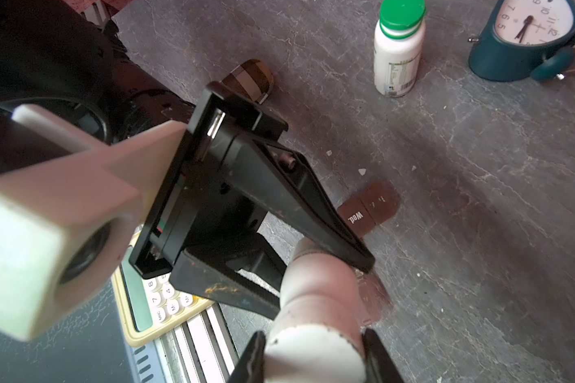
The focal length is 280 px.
### Considering only the image, should the clock be slid left or right to align with the gripper?
left

### To get to the clock, must the green-capped bottle move right or left in the picture?
right

